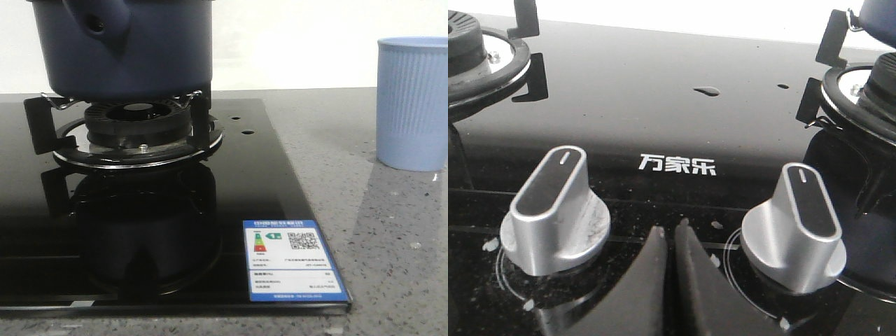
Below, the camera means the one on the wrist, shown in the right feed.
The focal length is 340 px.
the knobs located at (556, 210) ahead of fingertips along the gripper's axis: 0.011 meters.
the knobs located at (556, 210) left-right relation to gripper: Left.
